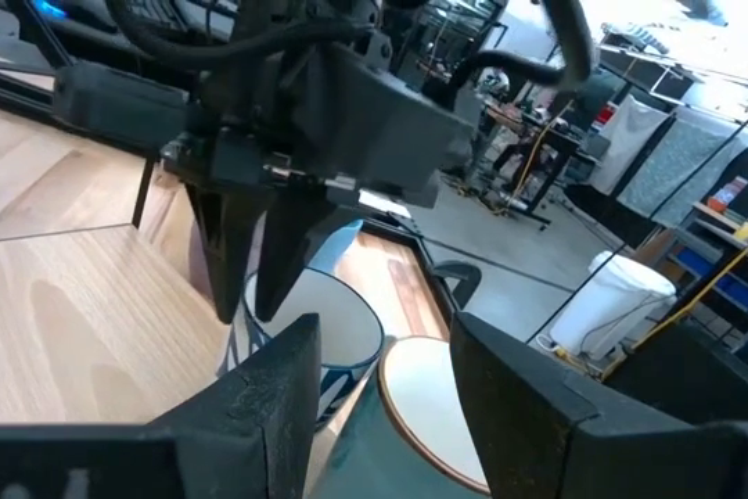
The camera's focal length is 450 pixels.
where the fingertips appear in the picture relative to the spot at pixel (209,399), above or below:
above
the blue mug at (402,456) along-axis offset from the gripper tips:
5.9 cm
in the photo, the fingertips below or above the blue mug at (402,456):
above
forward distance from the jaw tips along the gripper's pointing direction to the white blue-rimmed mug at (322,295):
15.6 cm
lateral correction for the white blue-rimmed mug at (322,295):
left
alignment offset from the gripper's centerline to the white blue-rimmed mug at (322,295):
left 2.7 cm / down 6.7 cm
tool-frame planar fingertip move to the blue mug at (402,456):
right 1.4 cm / down 10.0 cm
